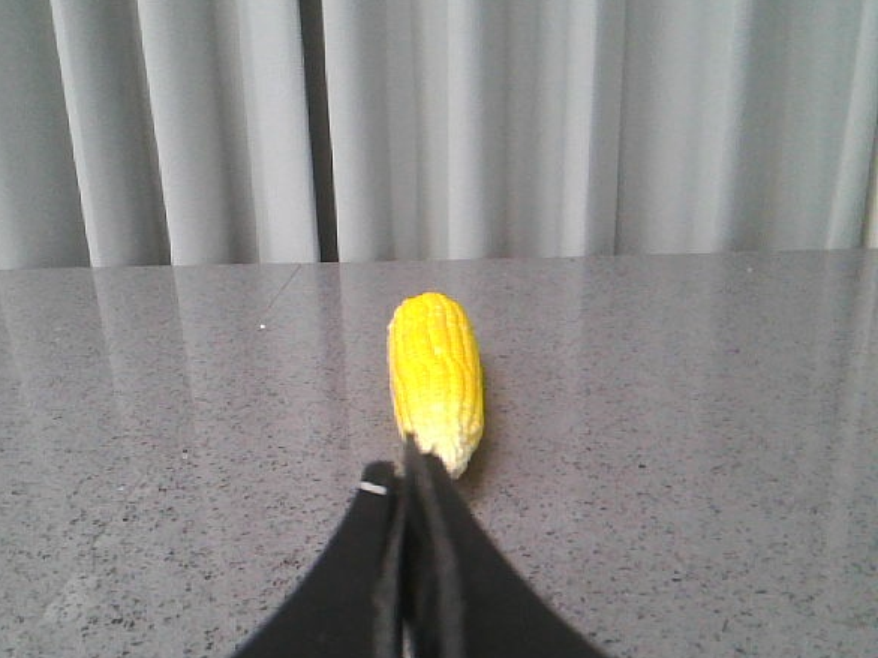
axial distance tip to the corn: 25.2 centimetres.
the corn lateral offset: 1.6 centimetres right.
